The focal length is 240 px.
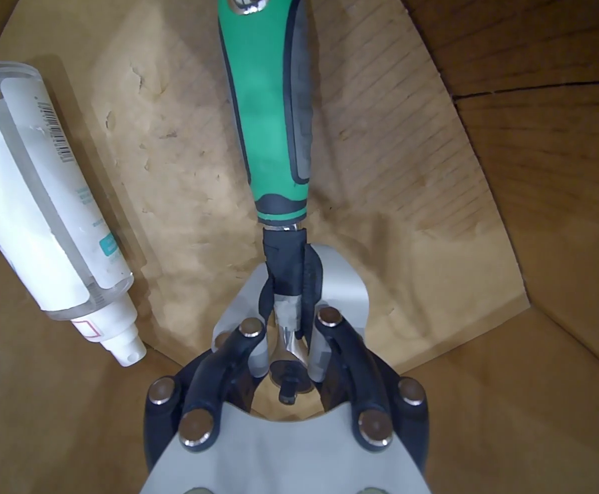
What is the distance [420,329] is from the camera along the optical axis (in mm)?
155

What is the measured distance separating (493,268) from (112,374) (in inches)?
9.22

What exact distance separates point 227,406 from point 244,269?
0.078m

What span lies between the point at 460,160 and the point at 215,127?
4.37 inches

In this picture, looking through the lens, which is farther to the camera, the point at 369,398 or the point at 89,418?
the point at 89,418

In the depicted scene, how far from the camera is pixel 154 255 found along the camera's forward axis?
0.416ft

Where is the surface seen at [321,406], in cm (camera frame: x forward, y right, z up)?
(19.3, 1.7, -13.2)

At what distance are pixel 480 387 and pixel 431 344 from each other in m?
0.036

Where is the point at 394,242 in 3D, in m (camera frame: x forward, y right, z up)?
(0.126, 0.050, 0.001)

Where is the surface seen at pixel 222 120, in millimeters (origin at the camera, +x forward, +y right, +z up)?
(99, -32, 52)

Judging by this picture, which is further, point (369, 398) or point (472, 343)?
point (472, 343)

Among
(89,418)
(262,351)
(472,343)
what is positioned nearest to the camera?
(262,351)

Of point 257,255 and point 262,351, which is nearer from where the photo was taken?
point 262,351

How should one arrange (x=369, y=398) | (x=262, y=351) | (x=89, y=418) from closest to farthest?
(x=369, y=398) → (x=262, y=351) → (x=89, y=418)

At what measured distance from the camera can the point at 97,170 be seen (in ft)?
0.348

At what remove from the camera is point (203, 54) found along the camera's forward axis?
0.289 feet

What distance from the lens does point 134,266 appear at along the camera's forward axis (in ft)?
0.424

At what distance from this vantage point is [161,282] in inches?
5.30

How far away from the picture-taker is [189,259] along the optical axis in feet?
0.421

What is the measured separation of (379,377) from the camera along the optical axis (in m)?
0.069

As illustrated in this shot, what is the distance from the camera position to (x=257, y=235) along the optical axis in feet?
0.403

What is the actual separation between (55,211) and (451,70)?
163mm

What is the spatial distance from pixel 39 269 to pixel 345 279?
0.405ft
